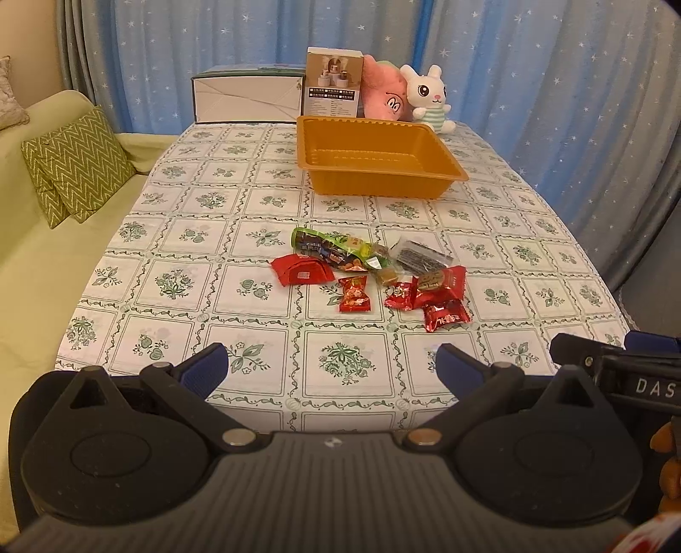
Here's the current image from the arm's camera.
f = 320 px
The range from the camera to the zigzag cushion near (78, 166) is 34 in.
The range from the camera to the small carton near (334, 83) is 26 in.
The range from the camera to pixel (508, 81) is 31 in.
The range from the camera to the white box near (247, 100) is 26 in.
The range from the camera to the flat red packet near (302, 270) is 14 in.
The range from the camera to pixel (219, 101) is 26 in.
